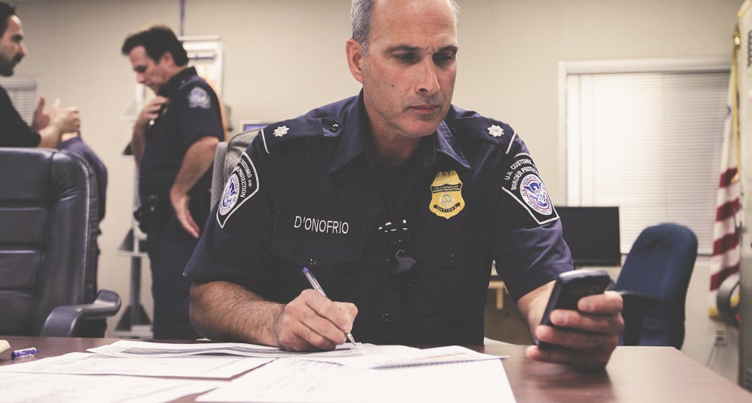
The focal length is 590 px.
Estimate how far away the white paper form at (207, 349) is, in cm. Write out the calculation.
Edge pixels: (88, 349), (355, 349)
Real size across the view ~ 38.3 cm
Size in pixels = 355 - 88 = 267 px
Distance from the camera = focal length * real size / size in pixels = 590 * 38.3 / 267 = 84.6 cm
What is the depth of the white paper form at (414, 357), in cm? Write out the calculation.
Edge pixels: (301, 357), (503, 357)
Real size across the view ~ 26.2 cm
Size in pixels = 503 - 301 = 202 px
Distance from the camera = focal length * real size / size in pixels = 590 * 26.2 / 202 = 76.5 cm
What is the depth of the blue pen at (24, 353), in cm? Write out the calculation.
Edge pixels: (10, 356), (37, 350)
Real size across the view ~ 4.0 cm
Size in pixels = sqrt((37 - 10)**2 + (356 - 350)**2) = 28 px
Distance from the camera = focal length * real size / size in pixels = 590 * 4.0 / 28 = 84.3 cm
